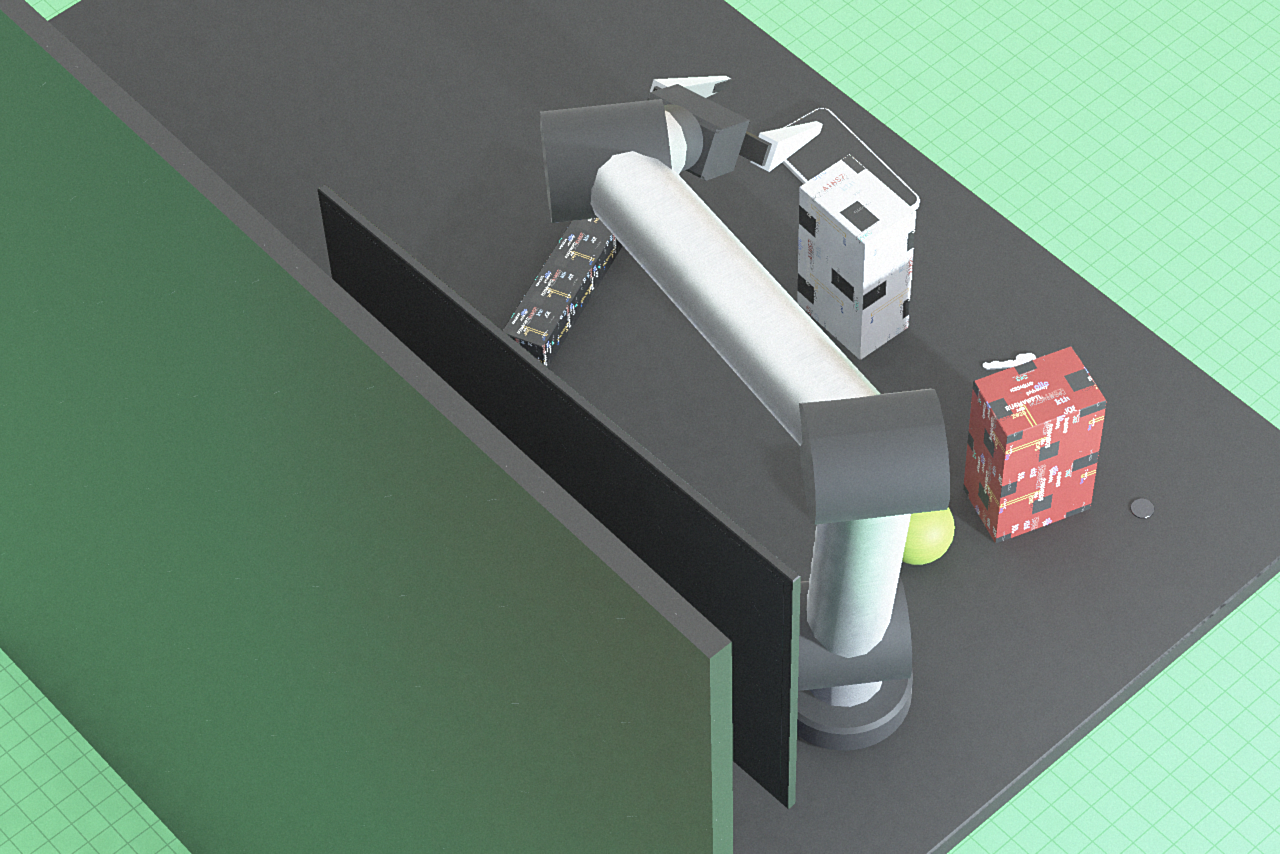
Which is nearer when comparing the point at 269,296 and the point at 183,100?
the point at 269,296

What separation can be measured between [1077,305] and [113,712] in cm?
125.5

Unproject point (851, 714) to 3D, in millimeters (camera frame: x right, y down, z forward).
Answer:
(183, 248, 2755)

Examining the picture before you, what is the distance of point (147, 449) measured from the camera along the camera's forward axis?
2.90 metres

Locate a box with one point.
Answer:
[855,256]

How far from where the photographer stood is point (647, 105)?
8.525 ft

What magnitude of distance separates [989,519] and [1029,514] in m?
0.04

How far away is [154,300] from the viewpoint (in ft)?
8.64

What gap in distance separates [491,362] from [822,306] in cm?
62.3

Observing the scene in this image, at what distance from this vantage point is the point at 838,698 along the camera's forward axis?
275.0 centimetres

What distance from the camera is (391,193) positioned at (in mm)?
3170

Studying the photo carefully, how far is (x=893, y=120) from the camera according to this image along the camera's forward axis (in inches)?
173.51

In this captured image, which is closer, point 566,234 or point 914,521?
point 914,521

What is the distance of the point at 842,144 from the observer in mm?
3182

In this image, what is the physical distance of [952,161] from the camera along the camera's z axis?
14.303ft

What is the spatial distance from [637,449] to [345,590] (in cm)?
40.7

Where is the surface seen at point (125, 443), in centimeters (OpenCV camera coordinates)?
(-47.6, 1.5, 295.1)

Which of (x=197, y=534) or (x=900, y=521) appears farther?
(x=197, y=534)
